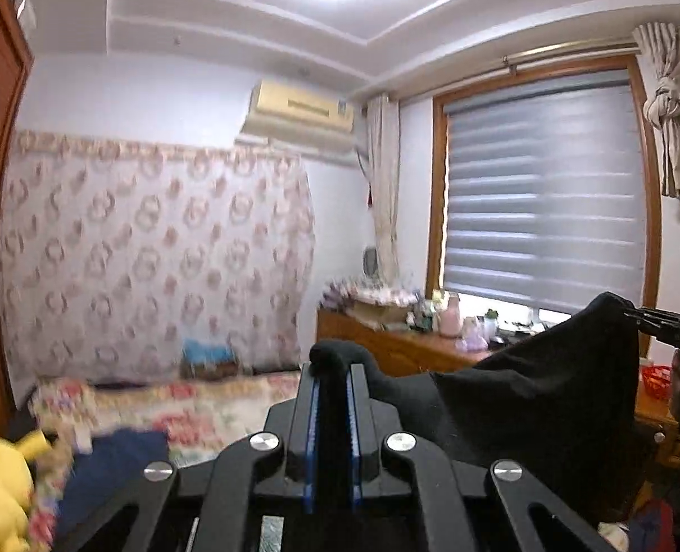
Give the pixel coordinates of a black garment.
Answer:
(533, 400)

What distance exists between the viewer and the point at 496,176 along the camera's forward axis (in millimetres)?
1946

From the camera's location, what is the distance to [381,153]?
244.6cm

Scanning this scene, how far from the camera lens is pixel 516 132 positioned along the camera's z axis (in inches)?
70.95

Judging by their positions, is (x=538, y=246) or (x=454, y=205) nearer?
(x=538, y=246)

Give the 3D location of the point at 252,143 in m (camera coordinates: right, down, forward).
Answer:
(-0.609, -0.928, 2.235)

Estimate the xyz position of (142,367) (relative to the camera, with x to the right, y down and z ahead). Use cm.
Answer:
(-129.0, 59.2, 193.9)

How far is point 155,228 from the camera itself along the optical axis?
1.941 meters

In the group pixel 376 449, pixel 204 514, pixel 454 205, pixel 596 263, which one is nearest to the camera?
pixel 204 514

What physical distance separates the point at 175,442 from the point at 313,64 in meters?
2.400

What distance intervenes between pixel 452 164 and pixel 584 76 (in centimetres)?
113.3

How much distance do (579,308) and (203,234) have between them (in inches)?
90.49

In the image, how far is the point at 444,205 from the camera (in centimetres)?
228.7

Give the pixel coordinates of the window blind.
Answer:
(539, 192)

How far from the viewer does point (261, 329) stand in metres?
2.391

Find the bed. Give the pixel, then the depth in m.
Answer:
(203,406), 1.344 m

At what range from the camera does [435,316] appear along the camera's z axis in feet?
6.890

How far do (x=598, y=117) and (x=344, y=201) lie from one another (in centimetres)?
196.8

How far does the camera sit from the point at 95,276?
68.19 inches
